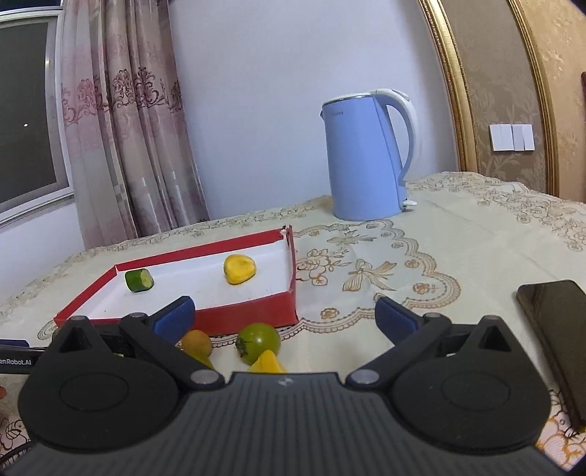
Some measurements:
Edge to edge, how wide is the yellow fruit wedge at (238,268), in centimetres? 4.1
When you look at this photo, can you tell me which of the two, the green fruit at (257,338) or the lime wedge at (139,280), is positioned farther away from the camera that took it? lime wedge
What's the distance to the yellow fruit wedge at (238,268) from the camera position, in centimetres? 33.8
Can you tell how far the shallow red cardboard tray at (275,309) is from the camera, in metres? 0.231
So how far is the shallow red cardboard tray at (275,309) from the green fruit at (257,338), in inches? 1.7
